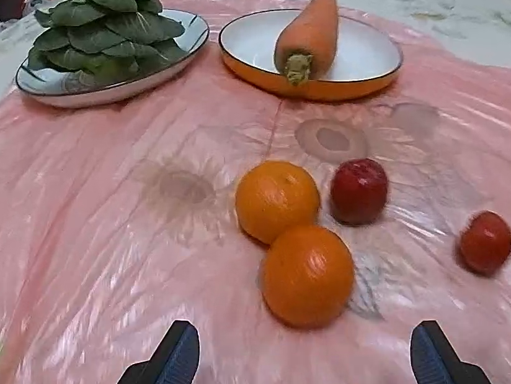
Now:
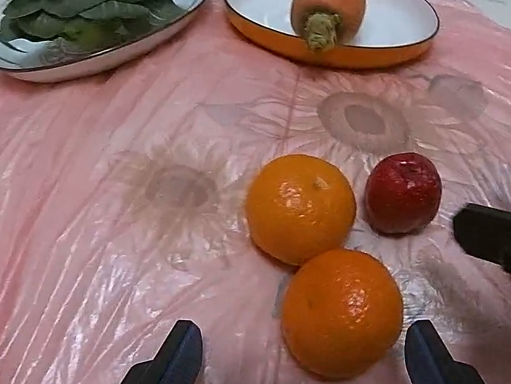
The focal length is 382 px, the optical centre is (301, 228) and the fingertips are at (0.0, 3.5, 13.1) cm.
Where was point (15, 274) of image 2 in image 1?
[49, 247]
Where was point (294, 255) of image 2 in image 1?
[271, 232]
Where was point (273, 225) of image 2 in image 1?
[255, 210]
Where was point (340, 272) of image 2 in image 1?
[304, 239]
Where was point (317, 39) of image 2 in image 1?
[293, 75]
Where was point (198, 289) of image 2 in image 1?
[196, 259]
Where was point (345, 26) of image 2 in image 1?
[317, 64]
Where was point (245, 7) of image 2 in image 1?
[237, 49]
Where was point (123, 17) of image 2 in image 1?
[137, 55]
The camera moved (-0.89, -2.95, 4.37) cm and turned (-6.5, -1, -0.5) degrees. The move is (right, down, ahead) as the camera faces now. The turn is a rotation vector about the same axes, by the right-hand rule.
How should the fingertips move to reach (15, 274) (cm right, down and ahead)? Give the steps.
Same point in image 1: (49, 247)
Lens distortion: too large to triangulate
Depth ≈ 12.8 cm
Right of the camera ≈ -12.2 cm
Down from the camera ≈ 2.0 cm
Offset = (right, down, depth) - fingertips = (-12.2, 2.0, 12.8) - (0.0, 3.5, 13.1) = (-12.2, -1.5, -0.3) cm
Between the fingers? no
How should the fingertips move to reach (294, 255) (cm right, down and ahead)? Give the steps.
Same point in image 1: (271, 232)
Lens distortion: small
Without the rotation = (271, 232) rotated by (6.5, 1, 0.5) degrees = (278, 188)
Disparity in y = 188 - 255 = -67 px
Pixels from centre = 188 - 228 = -40 px
Depth = (focal length * move down - pixels from centre * move ahead) / disparity = (382 * (-2.95) - (-40) * 4.37) / (-67) = (-1126.9 - (-174.8)) / (-67) = -952.1 / (-67) = 14.2 cm
Right of the camera = (x - centre x) * depth / focal length = (294 - 301) * 14.2 / 382 = -0.3 cm
Down from the camera = (y - centre y) * depth / focal length = (255 - 228) * 14.2 / 382 = 1.0 cm
Offset = (right, down, depth) - fingertips = (-0.3, 1.0, 14.2) - (0.0, 3.5, 13.1) = (-0.3, -2.5, 1.1) cm
Between the fingers? no
